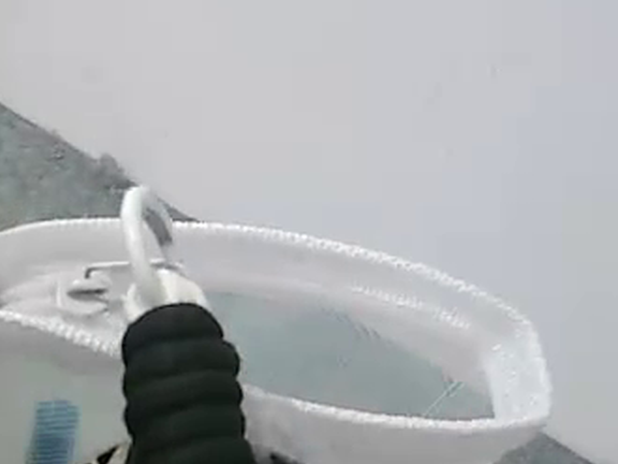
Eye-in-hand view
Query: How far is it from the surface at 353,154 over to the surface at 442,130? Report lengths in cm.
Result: Roughly 6.0 cm in a straight line.
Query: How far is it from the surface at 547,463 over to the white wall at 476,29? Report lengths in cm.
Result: Roughly 24.5 cm in a straight line.
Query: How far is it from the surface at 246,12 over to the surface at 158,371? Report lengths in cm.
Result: Roughly 43.6 cm in a straight line.
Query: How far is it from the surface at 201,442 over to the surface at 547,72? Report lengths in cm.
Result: Roughly 37.4 cm in a straight line.
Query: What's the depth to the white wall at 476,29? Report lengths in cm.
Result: Roughly 46.4 cm.
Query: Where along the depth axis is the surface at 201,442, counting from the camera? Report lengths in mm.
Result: Approximately 121 mm.
